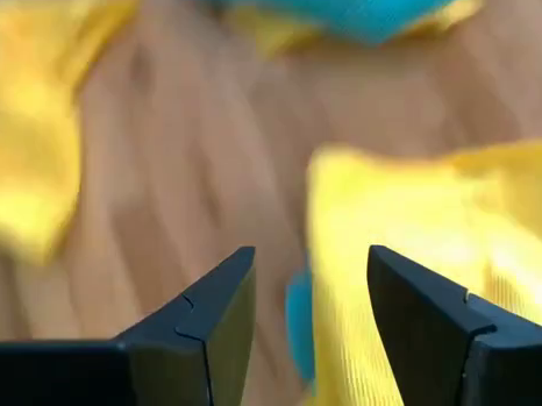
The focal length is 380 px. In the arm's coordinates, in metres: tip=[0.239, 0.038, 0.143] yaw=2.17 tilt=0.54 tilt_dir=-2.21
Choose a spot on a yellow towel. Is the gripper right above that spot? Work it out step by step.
Yellow towel: pixel (9, 56)
Going straight down, the gripper lands at: (335, 258)
Offset right in the image ≈ -0.240 m
Offset up in the image ≈ 0.149 m
Image right, in the arm's axes = (cos(yaw), sin(yaw)) = (cos(2.17), sin(2.17)) = (-0.564, 0.826)
Image up, in the arm's axes = (-sin(yaw), cos(yaw)) = (-0.826, -0.564)
Move = offset right * image right + offset up * image up = -0.240 * (-0.564, 0.826) + 0.149 * (-0.826, -0.564) = (0.012, -0.282) m
New position = tip + move = (0.239, 0.038) + (0.012, -0.282) = (0.251, -0.244) m
Distance to move = sqrt(0.012^2 + (-0.282)^2) = 0.282 m
Lined up (within 0.02 m)? 0.282 >= 0.02, so no
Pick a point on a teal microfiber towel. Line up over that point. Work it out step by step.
Teal microfiber towel: pixel (363, 14)
Going straight down, the gripper lands at: (335, 258)
Offset right in the image ≈ 0.020 m
Offset up in the image ≈ 0.151 m
Image right, in the arm's axes = (cos(yaw), sin(yaw)) = (cos(2.17), sin(2.17)) = (-0.564, 0.826)
Image up, in the arm's axes = (-sin(yaw), cos(yaw)) = (-0.826, -0.564)
Move = offset right * image right + offset up * image up = 0.020 * (-0.564, 0.826) + 0.151 * (-0.826, -0.564) = (-0.136, -0.069) m
New position = tip + move = (0.239, 0.038) + (-0.136, -0.069) = (0.103, -0.031) m
Distance to move = sqrt((-0.136)^2 + (-0.069)^2) = 0.153 m
Lined up to begin with (within 0.02 m)? 0.153 >= 0.02, so no
